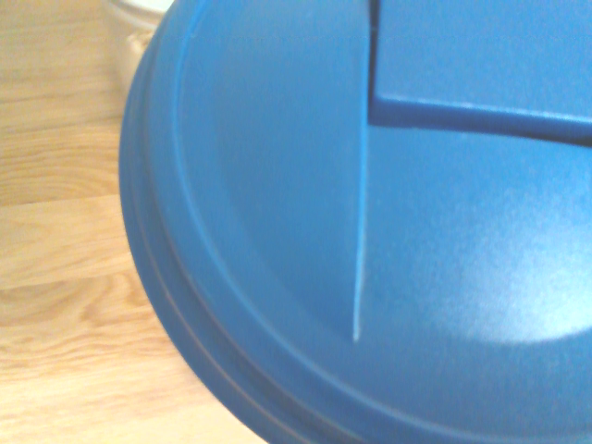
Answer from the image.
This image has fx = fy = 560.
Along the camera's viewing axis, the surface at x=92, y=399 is 29.1 cm out.
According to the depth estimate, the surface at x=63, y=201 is 33.3 cm from the camera.
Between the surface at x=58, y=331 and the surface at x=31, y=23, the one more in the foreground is the surface at x=58, y=331.
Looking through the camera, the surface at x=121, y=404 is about 29.2 cm away.
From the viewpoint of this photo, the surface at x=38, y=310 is 30.5 cm away.
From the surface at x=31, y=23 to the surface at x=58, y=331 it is 21.5 cm.
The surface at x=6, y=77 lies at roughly 36.3 cm from the camera.
